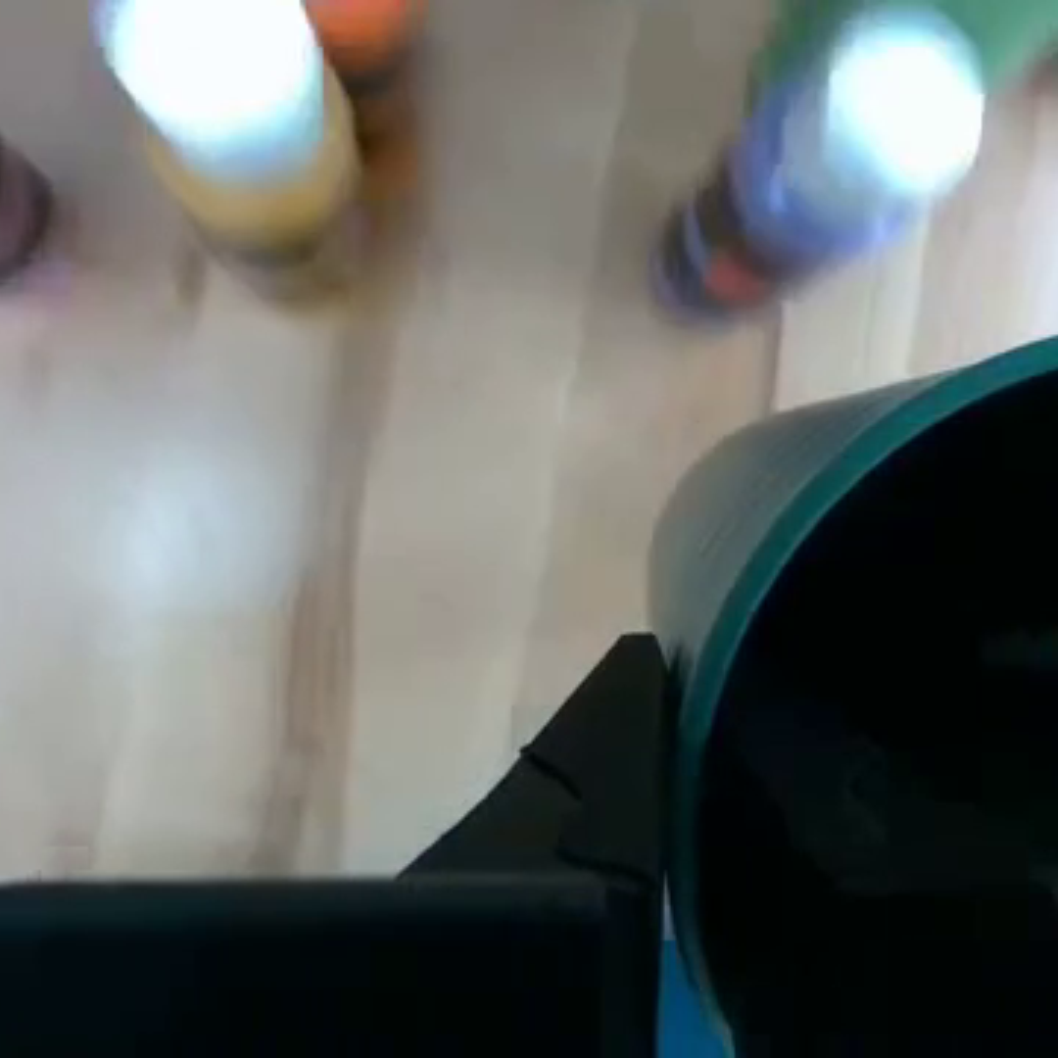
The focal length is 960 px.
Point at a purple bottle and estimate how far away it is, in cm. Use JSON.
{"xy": [856, 145], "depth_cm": 14.8}
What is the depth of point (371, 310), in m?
0.229
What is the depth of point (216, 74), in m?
0.128
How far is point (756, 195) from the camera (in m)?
0.171
